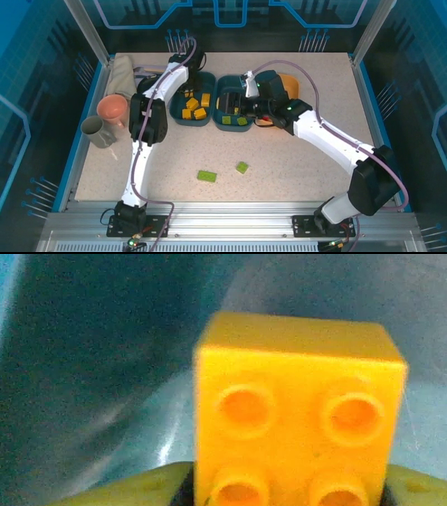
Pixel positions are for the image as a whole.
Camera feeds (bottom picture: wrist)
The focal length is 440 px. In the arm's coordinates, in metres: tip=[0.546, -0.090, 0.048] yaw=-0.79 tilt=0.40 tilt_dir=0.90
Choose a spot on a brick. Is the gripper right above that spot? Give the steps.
Brick: at (297, 439)
Going straight down, the gripper lands at: (282, 485)
Error right in the image ≈ 0.003 m
Error up in the image ≈ 0.016 m
Image right, in the arm's axes = (cos(yaw), sin(yaw)) = (cos(-0.79), sin(-0.79)) = (0.704, -0.710)
Image up, in the arm's axes = (-sin(yaw), cos(yaw)) = (0.710, 0.704)
Move = error right · image right + error up · image up = 0.003 · (0.704, -0.710) + 0.016 · (0.710, 0.704) = (0.013, 0.009) m
New position = tip + move = (0.546, -0.090) + (0.013, 0.009) = (0.559, -0.081) m
Length of the move = √(0.013² + 0.009²) = 0.016 m
Lined up (within 0.02 m)? 0.016 < 0.02, so yes
